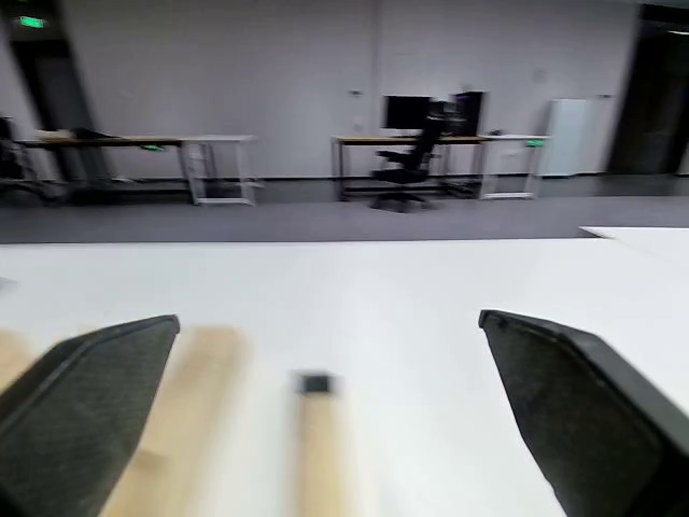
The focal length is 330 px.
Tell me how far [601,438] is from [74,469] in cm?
8.8

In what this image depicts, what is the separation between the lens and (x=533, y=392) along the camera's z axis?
0.242 feet

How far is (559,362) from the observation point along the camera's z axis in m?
0.064

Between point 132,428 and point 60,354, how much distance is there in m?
0.026

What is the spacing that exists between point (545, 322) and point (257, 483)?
0.138 m

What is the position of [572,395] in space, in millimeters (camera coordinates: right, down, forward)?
(43, 22, 61)

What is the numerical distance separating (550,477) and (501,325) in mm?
35

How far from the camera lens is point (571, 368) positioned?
0.061 m

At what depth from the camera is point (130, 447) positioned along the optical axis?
7.3 cm

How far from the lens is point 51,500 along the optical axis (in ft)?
0.158

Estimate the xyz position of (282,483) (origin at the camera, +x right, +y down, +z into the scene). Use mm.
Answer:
(-27, 91, 147)

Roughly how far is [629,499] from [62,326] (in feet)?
1.100

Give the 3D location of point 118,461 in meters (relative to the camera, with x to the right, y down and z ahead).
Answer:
(-0.046, 0.037, 0.067)

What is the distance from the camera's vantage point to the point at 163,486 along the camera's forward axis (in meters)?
0.140

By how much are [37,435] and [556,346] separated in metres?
0.089

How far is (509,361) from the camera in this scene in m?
0.083

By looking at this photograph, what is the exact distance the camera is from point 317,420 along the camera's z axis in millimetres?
174

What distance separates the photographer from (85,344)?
6.1 centimetres
